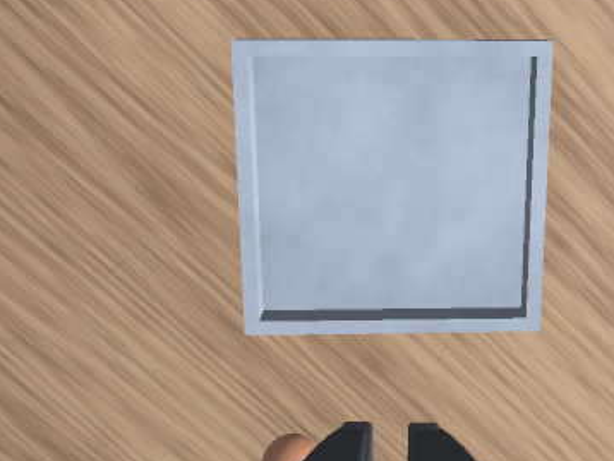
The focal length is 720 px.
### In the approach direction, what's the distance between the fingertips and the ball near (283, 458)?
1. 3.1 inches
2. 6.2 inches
2

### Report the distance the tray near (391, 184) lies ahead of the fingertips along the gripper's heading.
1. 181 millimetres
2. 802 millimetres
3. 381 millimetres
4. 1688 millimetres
1

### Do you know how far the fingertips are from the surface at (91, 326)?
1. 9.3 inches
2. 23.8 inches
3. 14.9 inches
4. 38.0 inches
1

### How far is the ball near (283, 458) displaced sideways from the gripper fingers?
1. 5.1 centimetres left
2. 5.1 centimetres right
1

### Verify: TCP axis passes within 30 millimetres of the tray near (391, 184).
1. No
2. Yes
2

